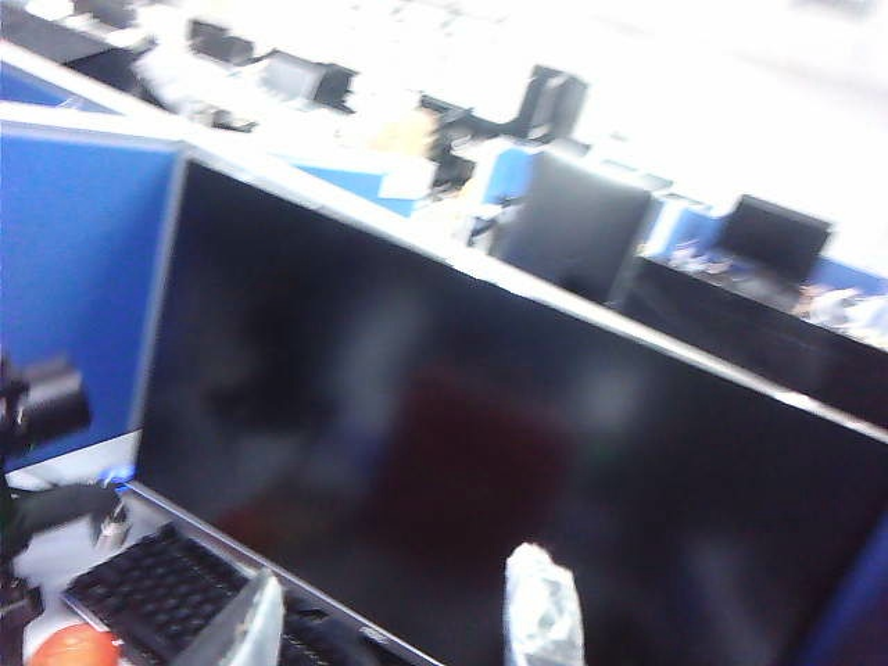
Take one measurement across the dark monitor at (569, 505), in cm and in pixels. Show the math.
Real size ≈ 60.8 cm
Opposite edges: (158, 327), (817, 613)
Size in the image = sqrt((817 - 158)^2 + (613 - 327)^2) = 718 px
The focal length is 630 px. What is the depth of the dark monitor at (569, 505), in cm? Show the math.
Distance = focal length * real size / size in the image = 630 * 60.8 / 718 = 53.3 cm
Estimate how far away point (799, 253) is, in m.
3.529
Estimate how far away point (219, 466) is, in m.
0.621
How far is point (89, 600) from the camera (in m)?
0.658
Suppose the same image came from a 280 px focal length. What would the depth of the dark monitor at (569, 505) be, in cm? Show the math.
Distance = focal length * real size / size in the image = 280 * 60.8 / 718 = 23.7 cm
